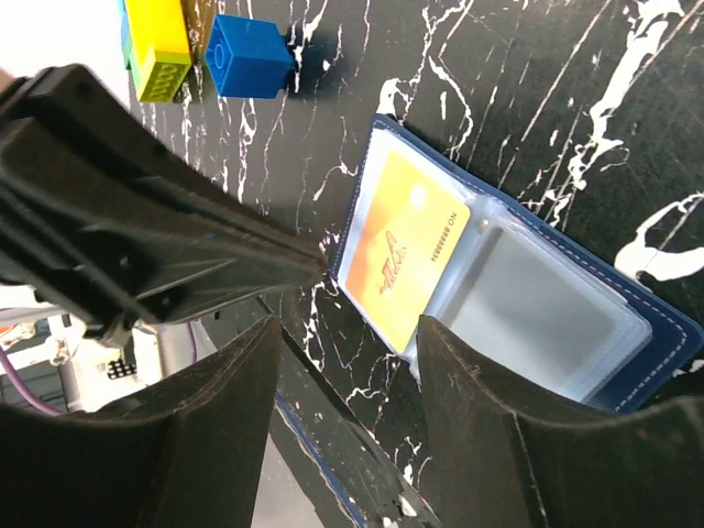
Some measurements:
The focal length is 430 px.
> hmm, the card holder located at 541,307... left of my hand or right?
right
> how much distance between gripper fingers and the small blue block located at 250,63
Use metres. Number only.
0.177
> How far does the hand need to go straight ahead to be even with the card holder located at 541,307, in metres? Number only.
0.008
